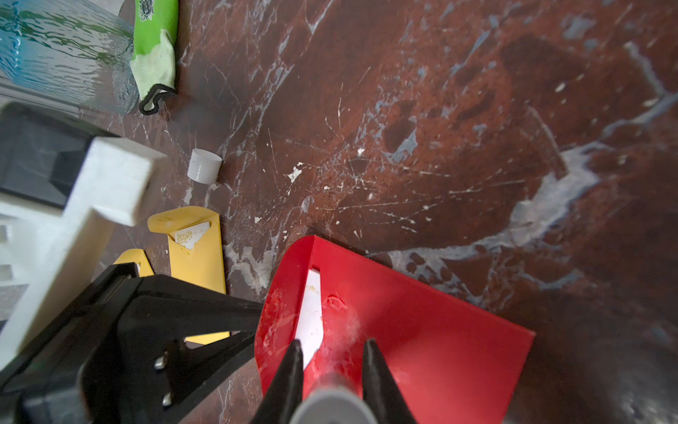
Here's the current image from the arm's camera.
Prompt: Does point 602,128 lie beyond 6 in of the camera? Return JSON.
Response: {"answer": false}

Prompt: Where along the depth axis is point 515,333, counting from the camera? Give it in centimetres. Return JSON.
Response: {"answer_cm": 9.4}

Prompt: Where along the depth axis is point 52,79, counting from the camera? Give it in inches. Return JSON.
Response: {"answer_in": 11.6}

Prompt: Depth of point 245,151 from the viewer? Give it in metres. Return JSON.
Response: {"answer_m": 0.200}

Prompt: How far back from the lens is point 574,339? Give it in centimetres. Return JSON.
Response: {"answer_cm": 8.6}

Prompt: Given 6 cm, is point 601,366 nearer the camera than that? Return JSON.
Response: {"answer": false}

